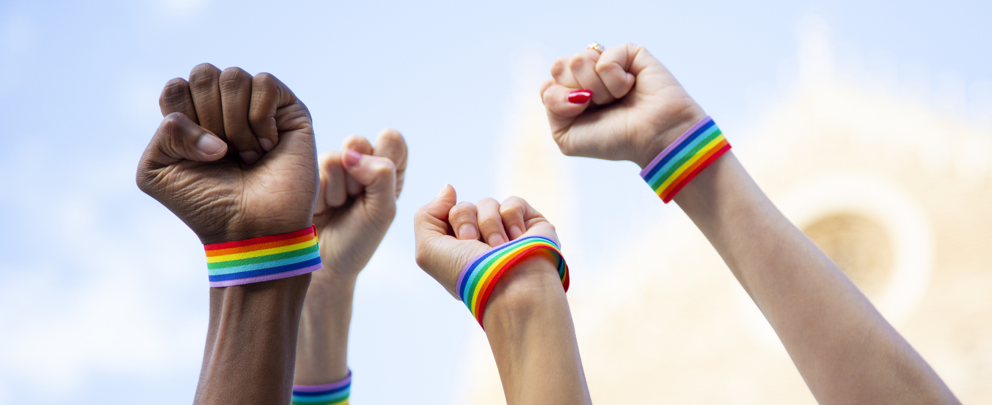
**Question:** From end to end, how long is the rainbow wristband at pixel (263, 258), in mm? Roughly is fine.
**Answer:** About 63 mm, I think.

